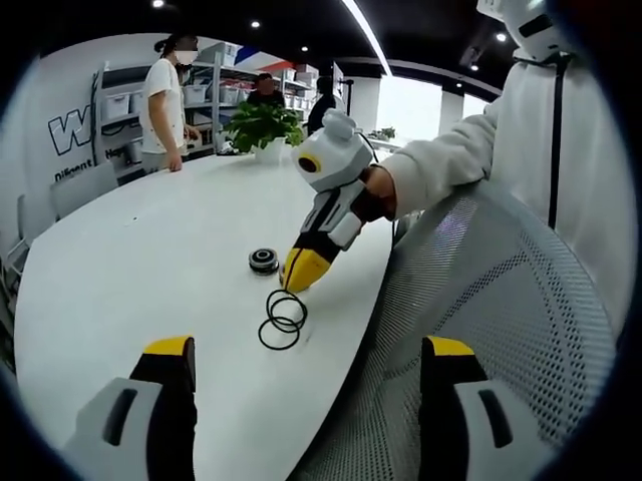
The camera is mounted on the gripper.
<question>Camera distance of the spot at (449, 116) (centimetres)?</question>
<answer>377.6 cm.</answer>
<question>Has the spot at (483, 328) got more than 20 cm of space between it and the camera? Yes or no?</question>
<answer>No.</answer>
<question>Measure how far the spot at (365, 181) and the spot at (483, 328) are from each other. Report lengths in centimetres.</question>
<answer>18.5 cm.</answer>
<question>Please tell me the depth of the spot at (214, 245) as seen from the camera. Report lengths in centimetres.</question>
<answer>34.0 cm.</answer>
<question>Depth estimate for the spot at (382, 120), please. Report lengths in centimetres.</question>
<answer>447.1 cm.</answer>
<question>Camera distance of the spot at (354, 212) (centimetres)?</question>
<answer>20.6 cm.</answer>
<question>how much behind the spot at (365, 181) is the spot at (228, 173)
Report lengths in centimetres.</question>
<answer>52.9 cm.</answer>
